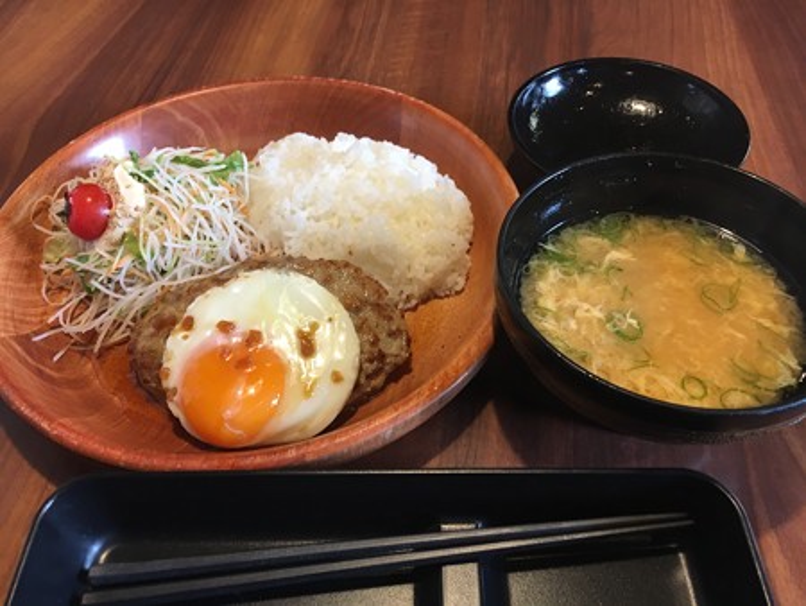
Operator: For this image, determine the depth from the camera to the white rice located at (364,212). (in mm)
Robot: 447
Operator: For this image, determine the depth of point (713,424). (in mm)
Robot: 318
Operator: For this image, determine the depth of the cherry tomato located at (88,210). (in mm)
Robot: 427
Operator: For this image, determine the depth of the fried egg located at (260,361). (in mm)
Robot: 369
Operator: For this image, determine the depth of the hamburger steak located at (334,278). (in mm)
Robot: 410
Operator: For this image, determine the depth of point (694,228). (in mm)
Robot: 393
